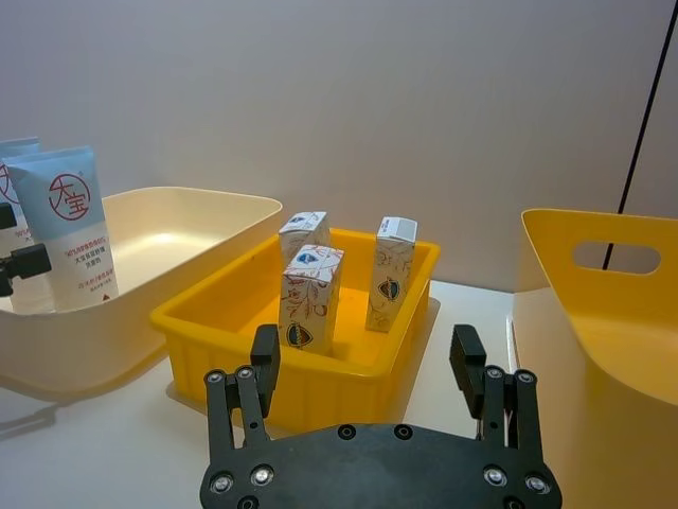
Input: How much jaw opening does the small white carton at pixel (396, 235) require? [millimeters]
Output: roughly 32mm
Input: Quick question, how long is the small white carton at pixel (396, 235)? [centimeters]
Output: roughly 11.1cm
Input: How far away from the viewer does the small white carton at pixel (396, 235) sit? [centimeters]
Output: roughly 37.1cm
